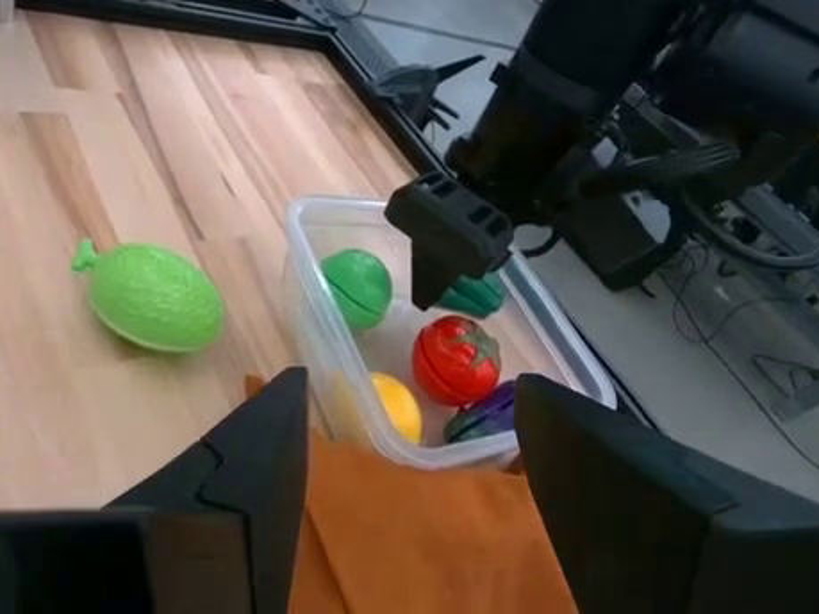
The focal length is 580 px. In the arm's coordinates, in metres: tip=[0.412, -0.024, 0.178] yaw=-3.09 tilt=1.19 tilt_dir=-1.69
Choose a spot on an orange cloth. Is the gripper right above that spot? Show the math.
Orange cloth: at (409, 525)
Going straight down, the gripper lands: below the image
Offset right in the image ≈ 0.066 m
Offset up in the image ≈ 0.041 m
Image right, in the arm's axes = (cos(yaw), sin(yaw)) = (cos(-3.09), sin(-3.09)) = (-0.999, -0.052)
Image up, in the arm's axes = (-sin(yaw), cos(yaw)) = (0.052, -0.999)
Move = offset right × image right + offset up × image up = 0.066 × (-0.999, -0.052) + 0.041 × (0.052, -0.999) = (-0.064, -0.044) m
Target = tip + move = (0.412, -0.024) + (-0.064, -0.044) = (0.348, -0.068) m
Distance to move = √((-0.064)² + (-0.044)²) = 0.078 m
Lined up (within 0.02 m)? 0.078 ≥ 0.02, so no
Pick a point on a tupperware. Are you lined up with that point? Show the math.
Tupperware: at (320, 213)
Going straight down, the gripper lands: below the image
Offset right in the image ≈ 0.015 m
Offset up in the image ≈ 0.212 m
Image right, in the arm's axes = (cos(yaw), sin(yaw)) = (cos(-3.09), sin(-3.09)) = (-0.999, -0.052)
Image up, in the arm's axes = (-sin(yaw), cos(yaw)) = (0.052, -0.999)
Move = offset right × image right + offset up × image up = 0.015 × (-0.999, -0.052) + 0.212 × (0.052, -0.999) = (-0.004, -0.213) m
Target = tip + move = (0.412, -0.024) + (-0.004, -0.213) = (0.408, -0.237) m
Distance to move = √((-0.004)² + (-0.213)²) = 0.213 m
Lined up (within 0.02 m)? 0.213 ≥ 0.02, so no
